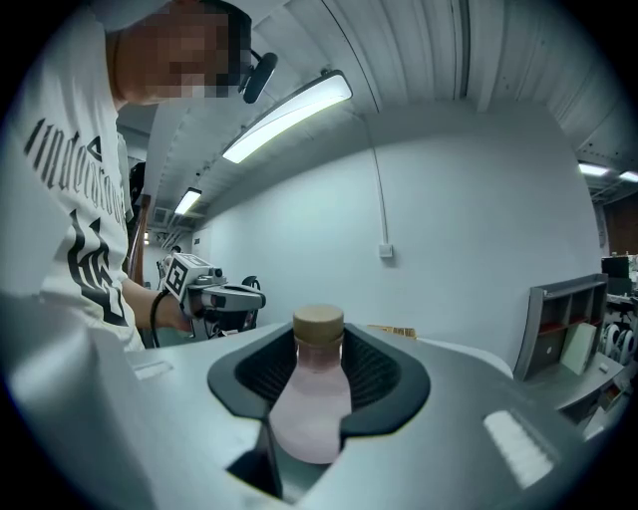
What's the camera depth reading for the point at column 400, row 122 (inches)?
Approximately 38.1 inches.
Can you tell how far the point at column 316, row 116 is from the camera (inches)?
Approximately 45.8 inches.
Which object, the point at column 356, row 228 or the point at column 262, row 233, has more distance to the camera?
The point at column 262, row 233.
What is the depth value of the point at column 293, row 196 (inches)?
Approximately 59.2 inches.
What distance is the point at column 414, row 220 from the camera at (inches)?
Approximately 36.3 inches.
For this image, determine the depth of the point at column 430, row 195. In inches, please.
Approximately 34.2 inches.
